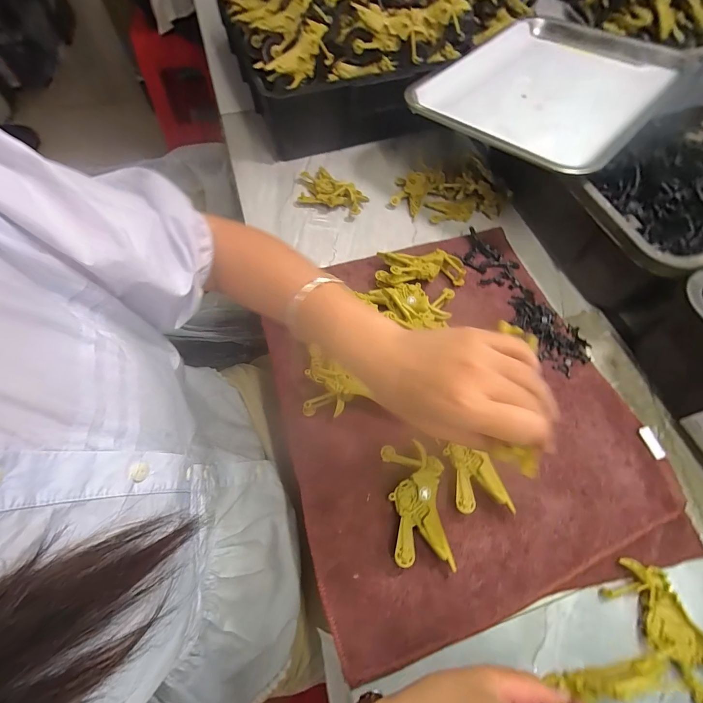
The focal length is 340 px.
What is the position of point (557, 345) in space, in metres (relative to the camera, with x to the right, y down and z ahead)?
(0.233, -0.007, 0.386)

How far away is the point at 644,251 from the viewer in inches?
13.12

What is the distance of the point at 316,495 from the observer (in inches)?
12.59

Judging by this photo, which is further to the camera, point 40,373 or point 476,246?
point 476,246

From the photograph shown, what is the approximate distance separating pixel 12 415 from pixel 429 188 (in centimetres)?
51.8

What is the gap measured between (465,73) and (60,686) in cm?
68.7

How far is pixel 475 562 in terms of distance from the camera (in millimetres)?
288

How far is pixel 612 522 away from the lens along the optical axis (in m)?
0.30

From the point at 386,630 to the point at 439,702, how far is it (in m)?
0.09

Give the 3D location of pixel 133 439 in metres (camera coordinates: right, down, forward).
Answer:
(-0.142, 0.057, 0.223)

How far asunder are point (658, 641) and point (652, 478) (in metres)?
0.13

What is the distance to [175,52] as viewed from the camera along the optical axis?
1331mm

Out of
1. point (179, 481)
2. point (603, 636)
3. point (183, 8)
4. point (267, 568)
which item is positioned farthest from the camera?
point (183, 8)

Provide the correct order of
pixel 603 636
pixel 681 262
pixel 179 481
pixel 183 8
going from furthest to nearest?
1. pixel 183 8
2. pixel 681 262
3. pixel 603 636
4. pixel 179 481

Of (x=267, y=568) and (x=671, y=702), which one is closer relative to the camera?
(x=671, y=702)

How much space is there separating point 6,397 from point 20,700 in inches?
4.89

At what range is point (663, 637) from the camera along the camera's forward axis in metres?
0.27

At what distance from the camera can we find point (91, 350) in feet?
0.69

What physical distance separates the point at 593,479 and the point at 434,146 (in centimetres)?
50.5

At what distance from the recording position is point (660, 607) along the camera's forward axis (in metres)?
0.28

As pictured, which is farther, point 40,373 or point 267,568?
point 267,568

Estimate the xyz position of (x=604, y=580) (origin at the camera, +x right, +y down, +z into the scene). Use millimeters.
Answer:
(212, 192, 287)

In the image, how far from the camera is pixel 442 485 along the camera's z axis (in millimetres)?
312
